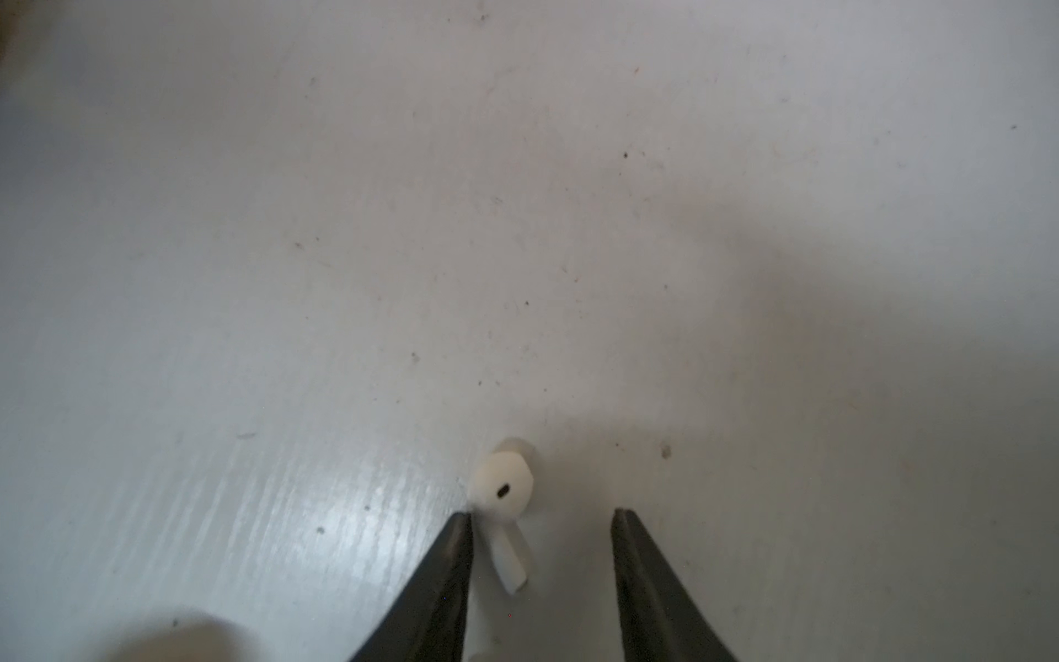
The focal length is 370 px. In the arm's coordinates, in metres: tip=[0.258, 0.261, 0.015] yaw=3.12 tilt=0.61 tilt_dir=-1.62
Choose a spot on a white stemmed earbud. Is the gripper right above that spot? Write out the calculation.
White stemmed earbud: pixel (503, 486)
Where the gripper would land: (538, 523)
Error right in the image ≈ -0.009 m
Error up in the image ≈ 0.010 m
Image right, in the arm's axes = (cos(yaw), sin(yaw)) = (cos(3.12), sin(3.12)) = (-1.000, 0.022)
Image up, in the arm's axes = (-sin(yaw), cos(yaw)) = (-0.022, -1.000)
Move = error right × image right + error up × image up = -0.009 × (-1.000, 0.022) + 0.010 × (-0.022, -1.000) = (0.009, -0.010) m
New position = tip + move = (0.258, 0.261) + (0.009, -0.010) = (0.267, 0.251) m
Length of the move = √(0.009² + (-0.010)²) = 0.013 m
Lined up (within 0.02 m)? 0.013 < 0.02, so yes
